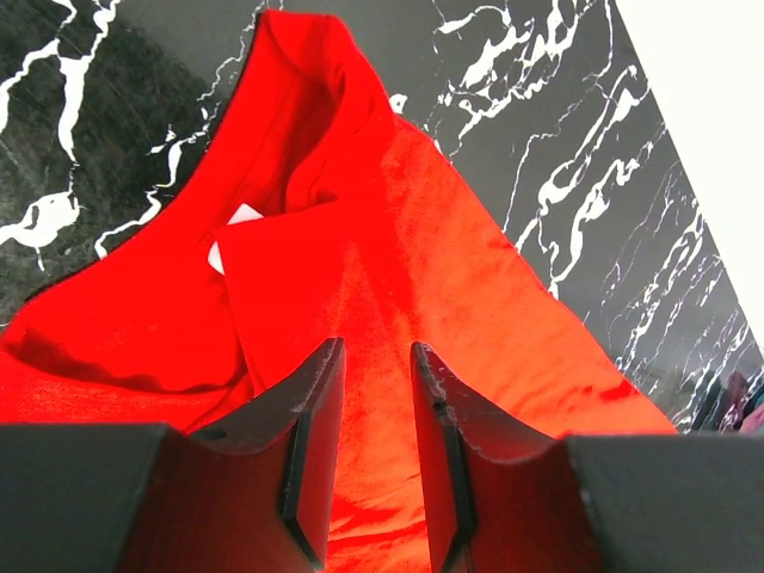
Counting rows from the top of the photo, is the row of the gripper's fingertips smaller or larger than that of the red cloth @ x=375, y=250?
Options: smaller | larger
larger
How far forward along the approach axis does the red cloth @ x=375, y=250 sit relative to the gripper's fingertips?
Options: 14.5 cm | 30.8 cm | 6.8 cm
6.8 cm
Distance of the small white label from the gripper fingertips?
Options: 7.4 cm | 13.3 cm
7.4 cm
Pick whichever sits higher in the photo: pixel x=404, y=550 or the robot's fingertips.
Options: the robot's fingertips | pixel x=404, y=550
the robot's fingertips
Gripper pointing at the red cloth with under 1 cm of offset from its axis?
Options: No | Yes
No
